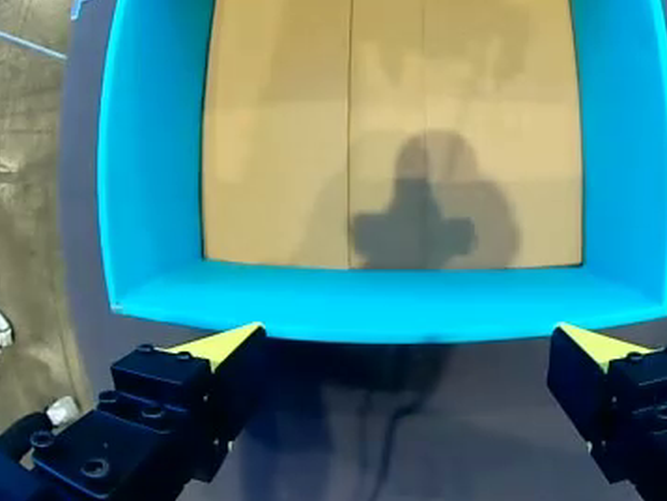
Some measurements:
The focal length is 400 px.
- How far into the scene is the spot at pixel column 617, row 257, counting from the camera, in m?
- About 0.244 metres.
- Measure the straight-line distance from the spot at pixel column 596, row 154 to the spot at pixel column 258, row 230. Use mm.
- About 307 millimetres.
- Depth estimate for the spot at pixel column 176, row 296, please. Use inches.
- About 10.6 inches.
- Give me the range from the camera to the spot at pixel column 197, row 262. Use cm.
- About 36.7 centimetres.
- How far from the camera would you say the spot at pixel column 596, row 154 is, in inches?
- About 10.5 inches.
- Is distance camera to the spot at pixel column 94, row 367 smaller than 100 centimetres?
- Yep.
